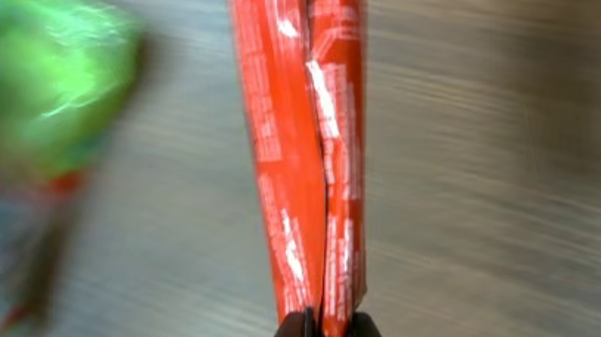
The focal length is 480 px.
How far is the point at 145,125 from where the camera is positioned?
213 mm

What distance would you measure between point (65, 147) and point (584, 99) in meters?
0.205

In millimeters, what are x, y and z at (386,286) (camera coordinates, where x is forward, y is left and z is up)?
(180, -33, -44)

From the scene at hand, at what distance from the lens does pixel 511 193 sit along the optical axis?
15.9 centimetres

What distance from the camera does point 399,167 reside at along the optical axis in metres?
0.173

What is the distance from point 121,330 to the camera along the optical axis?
23.1 cm

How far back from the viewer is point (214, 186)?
0.666 feet

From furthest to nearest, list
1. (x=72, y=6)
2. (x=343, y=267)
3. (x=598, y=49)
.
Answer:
(x=72, y=6), (x=598, y=49), (x=343, y=267)

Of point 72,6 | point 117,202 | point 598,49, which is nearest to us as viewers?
point 598,49

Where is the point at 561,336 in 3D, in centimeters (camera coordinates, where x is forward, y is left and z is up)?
(15.8, -9.0, -5.8)

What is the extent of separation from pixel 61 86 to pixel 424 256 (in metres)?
0.165

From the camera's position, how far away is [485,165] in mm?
161

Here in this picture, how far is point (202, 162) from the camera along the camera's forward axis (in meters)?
0.204

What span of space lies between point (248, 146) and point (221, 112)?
1.8 cm

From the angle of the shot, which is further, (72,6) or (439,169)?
(72,6)

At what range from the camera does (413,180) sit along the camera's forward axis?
0.172 meters

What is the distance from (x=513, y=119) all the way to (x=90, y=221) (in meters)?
0.190

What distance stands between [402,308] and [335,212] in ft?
0.334

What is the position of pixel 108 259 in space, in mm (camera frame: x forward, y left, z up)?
(229, 89, -42)

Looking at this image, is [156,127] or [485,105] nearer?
[485,105]

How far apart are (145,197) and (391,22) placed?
13.0 centimetres

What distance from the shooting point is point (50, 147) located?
21.3 cm

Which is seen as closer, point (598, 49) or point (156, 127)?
point (598, 49)
